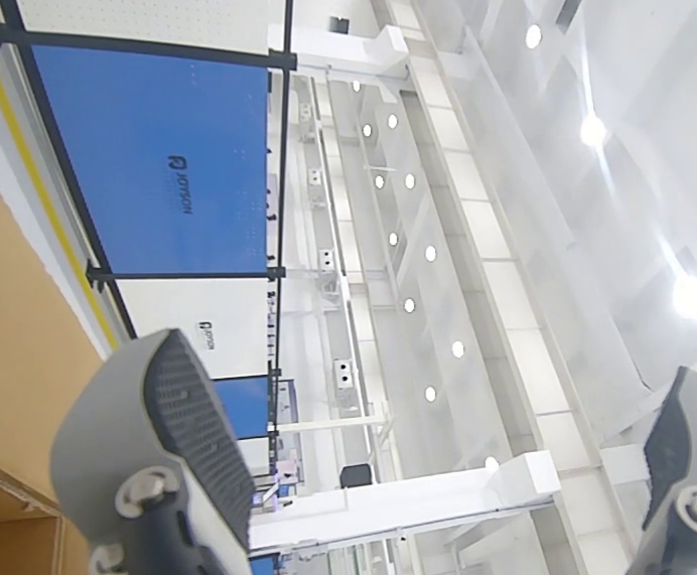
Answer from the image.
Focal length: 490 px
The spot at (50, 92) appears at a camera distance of 227.7 cm.
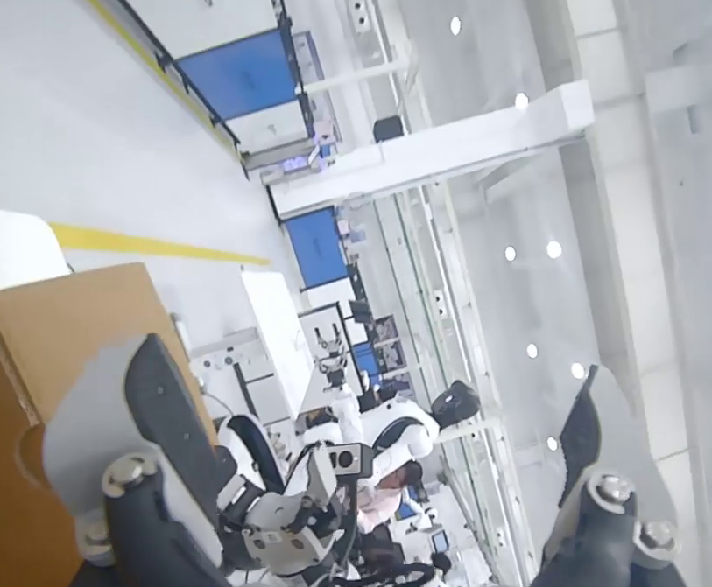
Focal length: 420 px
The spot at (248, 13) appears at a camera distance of 323.9 cm.
